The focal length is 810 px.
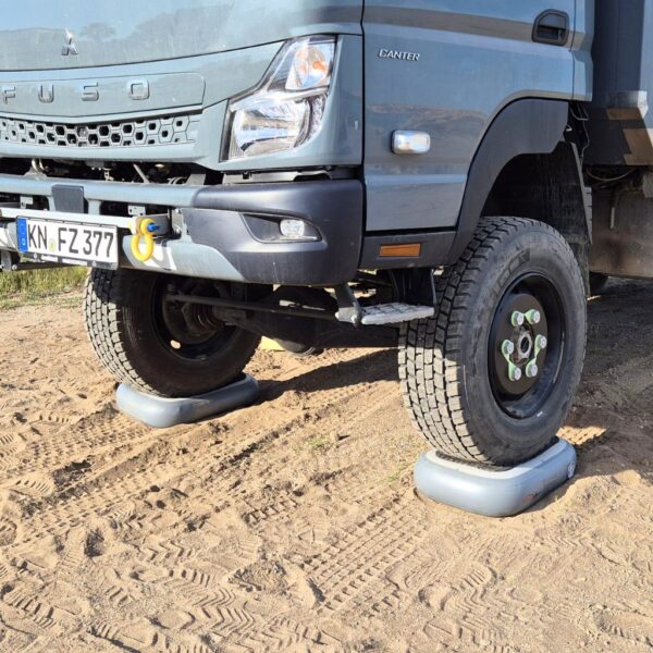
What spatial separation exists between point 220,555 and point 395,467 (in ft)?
3.26

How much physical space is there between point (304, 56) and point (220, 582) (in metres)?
1.68

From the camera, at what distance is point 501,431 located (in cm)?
309

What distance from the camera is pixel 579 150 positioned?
3.60m

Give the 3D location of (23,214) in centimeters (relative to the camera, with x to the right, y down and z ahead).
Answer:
(-114, -42, 307)

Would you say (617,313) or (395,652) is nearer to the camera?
(395,652)

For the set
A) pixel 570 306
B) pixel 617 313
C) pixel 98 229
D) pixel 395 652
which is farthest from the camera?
pixel 617 313

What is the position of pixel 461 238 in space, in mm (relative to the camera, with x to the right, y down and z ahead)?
(474, -307, 2852)

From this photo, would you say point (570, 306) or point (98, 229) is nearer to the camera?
point (98, 229)

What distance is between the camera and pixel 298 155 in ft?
8.05

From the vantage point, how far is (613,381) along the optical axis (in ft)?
14.9

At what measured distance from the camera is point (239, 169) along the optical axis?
257cm

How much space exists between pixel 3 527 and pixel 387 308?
1619 mm

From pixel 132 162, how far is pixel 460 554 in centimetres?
180

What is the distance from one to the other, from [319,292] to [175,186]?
0.93m

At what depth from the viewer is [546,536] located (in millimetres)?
2938

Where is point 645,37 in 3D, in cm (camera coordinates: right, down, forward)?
(136, -123, 346)

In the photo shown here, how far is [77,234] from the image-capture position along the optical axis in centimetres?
290

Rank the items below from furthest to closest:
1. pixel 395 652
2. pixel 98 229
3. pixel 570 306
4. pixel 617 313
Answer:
pixel 617 313, pixel 570 306, pixel 98 229, pixel 395 652

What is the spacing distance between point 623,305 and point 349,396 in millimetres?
3250

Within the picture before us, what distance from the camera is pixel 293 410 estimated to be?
423 cm

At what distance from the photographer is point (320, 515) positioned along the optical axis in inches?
123
